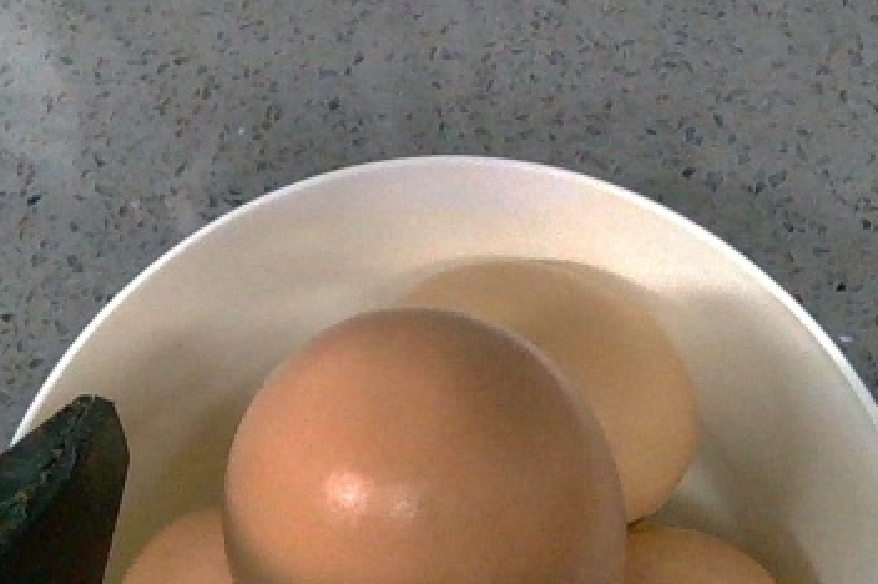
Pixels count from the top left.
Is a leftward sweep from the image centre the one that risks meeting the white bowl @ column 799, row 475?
no
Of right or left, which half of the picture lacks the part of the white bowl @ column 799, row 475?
left
